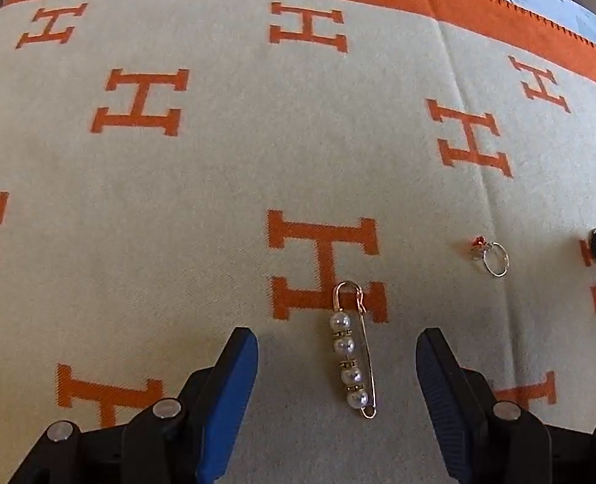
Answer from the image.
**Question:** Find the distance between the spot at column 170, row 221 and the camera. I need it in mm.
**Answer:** Close to 148 millimeters.

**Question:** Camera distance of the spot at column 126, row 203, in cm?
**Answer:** Somewhere near 14.8 centimeters.

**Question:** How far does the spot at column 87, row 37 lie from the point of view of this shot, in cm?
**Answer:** About 18.0 centimeters.

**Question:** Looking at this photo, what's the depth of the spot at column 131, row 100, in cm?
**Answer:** Maybe 16.7 centimeters.

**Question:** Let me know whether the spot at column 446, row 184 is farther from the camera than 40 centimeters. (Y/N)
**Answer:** N

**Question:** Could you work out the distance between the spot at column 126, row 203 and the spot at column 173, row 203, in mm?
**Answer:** ~21 millimeters

